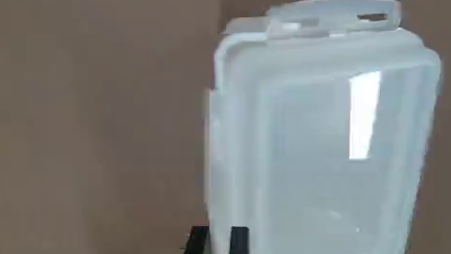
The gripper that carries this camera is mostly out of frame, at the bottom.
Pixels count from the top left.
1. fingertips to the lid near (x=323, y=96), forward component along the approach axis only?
Estimated 17.4 cm.
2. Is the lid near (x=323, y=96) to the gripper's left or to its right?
For the lid near (x=323, y=96), it's right.
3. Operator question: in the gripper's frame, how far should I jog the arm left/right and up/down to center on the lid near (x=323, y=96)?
Shift 7.8 cm to the right and 4.8 cm up.
